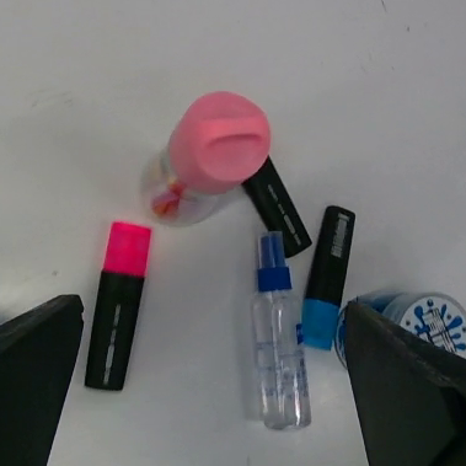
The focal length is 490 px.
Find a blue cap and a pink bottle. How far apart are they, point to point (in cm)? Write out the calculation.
Blue cap: pixel (320, 315), depth ≈ 33.8 cm
Pink bottle: pixel (219, 143), depth ≈ 20.6 cm
Difference in the image plane ≈ 11.2 cm
Depth difference = 33.8 − 20.6 = 13.2 cm
Distance = √(difference in the image plane² + depth difference²) = √(11.2² + 13.2²) = 17.3 cm
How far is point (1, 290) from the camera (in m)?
0.29
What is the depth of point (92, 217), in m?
0.31
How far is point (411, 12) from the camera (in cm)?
41.4
